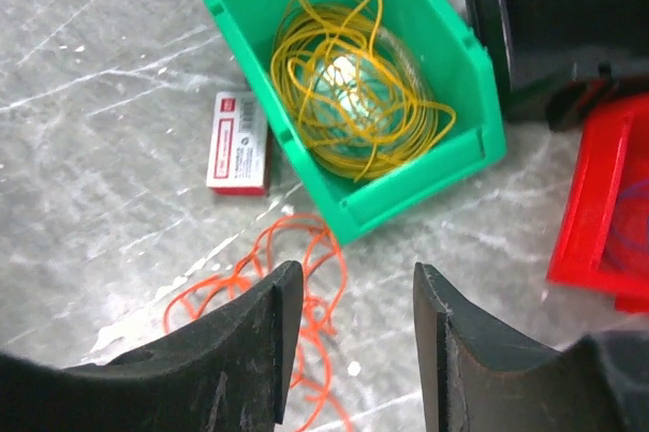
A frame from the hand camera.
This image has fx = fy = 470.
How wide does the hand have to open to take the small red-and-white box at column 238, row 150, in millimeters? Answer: It measures about 39 millimeters.
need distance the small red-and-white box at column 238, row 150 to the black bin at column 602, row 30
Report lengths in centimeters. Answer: About 27.8 centimeters, straight-line.
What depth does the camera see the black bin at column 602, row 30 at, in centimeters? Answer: The camera is 34.3 centimeters from the black bin at column 602, row 30.
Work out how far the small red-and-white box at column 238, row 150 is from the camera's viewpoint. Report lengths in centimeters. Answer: The small red-and-white box at column 238, row 150 sits about 30.9 centimeters away.
